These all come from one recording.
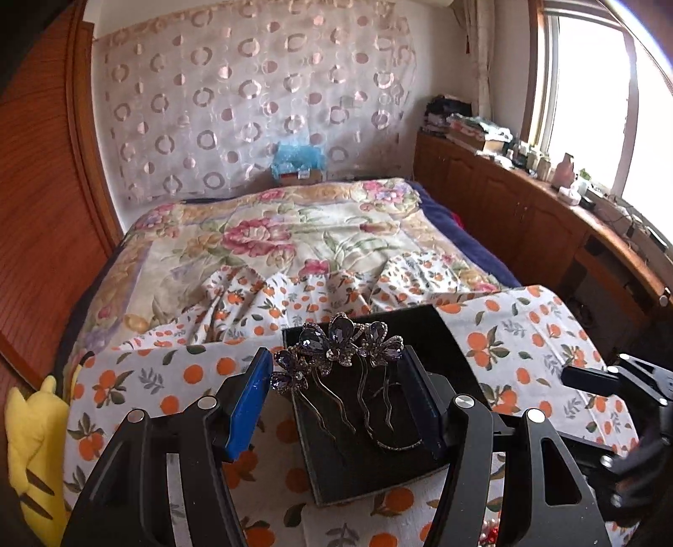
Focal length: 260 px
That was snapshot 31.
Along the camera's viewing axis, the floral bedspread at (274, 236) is 0.91 meters out.
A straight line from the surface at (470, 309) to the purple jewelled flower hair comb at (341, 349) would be 0.23 meters long.
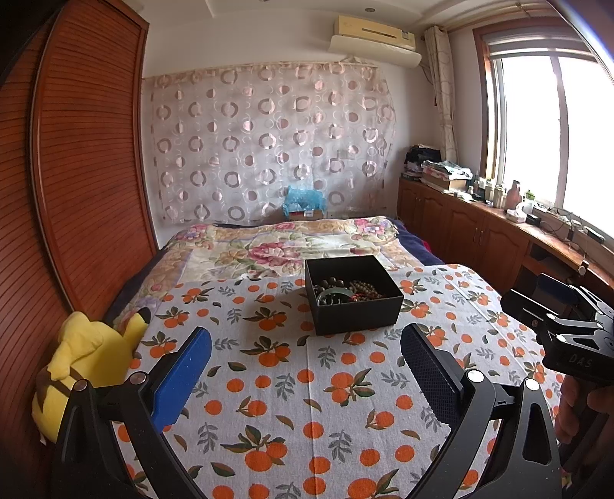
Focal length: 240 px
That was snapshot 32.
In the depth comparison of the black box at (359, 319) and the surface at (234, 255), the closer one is the black box at (359, 319).
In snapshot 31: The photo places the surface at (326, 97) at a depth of 1.47 meters.
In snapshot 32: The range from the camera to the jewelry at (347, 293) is 0.37 meters.
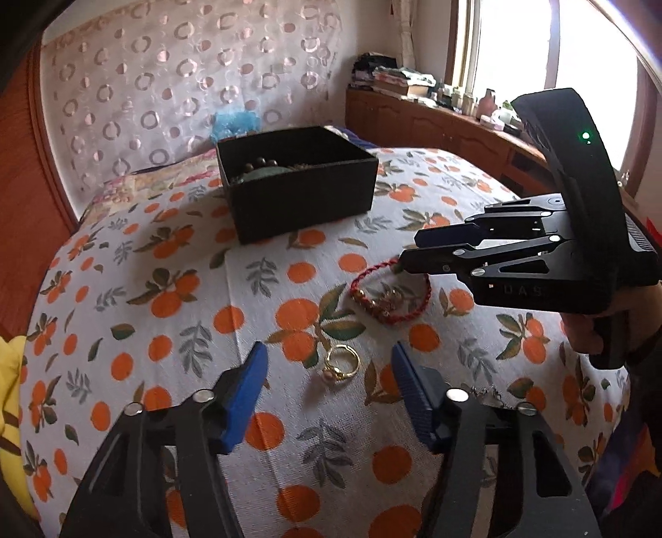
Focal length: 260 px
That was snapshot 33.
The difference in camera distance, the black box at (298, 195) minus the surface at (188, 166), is -0.83 meters.
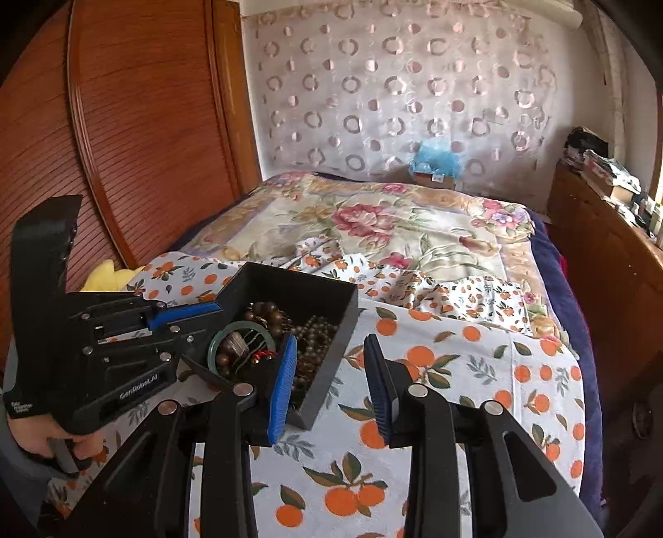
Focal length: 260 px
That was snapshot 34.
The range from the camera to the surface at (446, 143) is 1.54 meters.
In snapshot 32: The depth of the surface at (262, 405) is 0.23 meters.
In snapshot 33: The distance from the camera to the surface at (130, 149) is 1.25 meters.
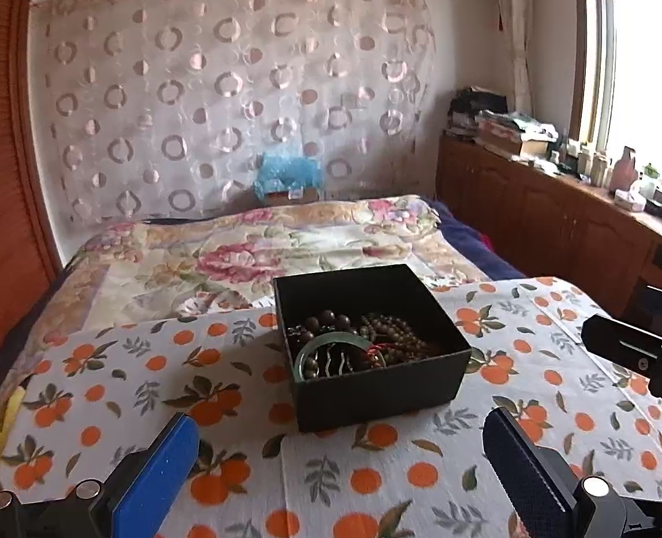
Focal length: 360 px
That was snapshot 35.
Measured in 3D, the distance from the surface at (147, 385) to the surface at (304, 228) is 1.05 meters.
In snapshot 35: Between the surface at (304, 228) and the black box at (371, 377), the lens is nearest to the black box at (371, 377).
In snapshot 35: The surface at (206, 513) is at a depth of 0.17 meters.
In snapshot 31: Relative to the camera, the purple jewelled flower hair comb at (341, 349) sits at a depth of 0.11 meters.
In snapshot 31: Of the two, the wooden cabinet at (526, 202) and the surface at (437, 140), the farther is the surface at (437, 140).
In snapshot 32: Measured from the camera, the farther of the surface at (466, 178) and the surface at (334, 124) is the surface at (334, 124).
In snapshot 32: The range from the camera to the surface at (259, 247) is 1.27 meters.
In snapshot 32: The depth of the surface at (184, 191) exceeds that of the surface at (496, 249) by 0.79 meters.
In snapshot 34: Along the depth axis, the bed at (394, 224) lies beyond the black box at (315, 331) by 0.72 meters.
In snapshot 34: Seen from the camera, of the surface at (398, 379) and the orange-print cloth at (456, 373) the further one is the orange-print cloth at (456, 373).
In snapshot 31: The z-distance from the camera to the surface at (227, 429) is 0.07 meters.
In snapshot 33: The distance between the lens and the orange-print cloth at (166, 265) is 0.18 meters.
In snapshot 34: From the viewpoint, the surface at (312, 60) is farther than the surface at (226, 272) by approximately 1.03 meters.
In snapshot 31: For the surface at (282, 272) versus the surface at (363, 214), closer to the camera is the surface at (282, 272).
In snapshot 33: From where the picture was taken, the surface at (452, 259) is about 0.15 meters away.
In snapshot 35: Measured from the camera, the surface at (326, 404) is 0.22 meters away.
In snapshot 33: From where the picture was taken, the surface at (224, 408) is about 0.07 meters away.
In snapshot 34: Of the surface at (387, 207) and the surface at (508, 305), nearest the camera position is the surface at (508, 305).
